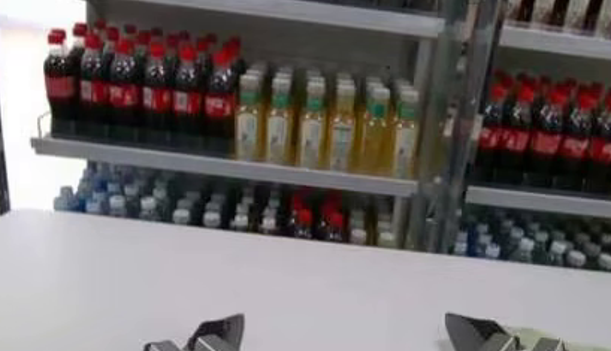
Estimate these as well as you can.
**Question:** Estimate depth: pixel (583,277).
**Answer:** About 61.5 centimeters.

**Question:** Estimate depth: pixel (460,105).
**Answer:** About 98.3 centimeters.

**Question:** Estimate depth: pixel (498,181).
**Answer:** About 116.4 centimeters.

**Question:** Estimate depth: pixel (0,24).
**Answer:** About 168.6 centimeters.

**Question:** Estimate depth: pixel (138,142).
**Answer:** About 115.7 centimeters.

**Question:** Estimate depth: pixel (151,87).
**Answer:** About 111.1 centimeters.

